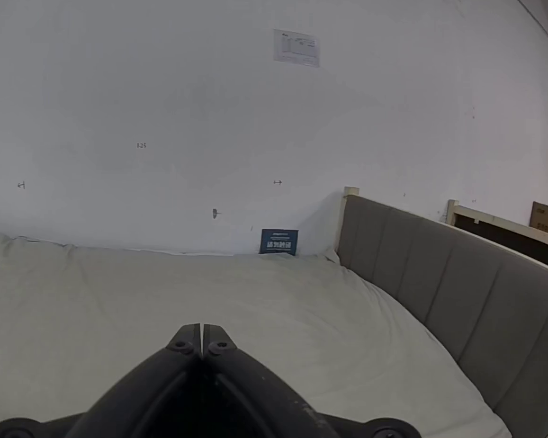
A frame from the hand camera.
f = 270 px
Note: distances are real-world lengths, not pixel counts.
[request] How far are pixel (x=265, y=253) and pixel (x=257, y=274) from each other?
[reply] 0.8 ft.
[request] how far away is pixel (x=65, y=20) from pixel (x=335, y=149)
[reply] 4.8 ft.
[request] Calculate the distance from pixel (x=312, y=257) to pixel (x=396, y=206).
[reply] 1.9 ft.
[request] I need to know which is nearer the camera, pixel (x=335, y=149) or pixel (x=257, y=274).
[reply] Pixel (x=257, y=274).
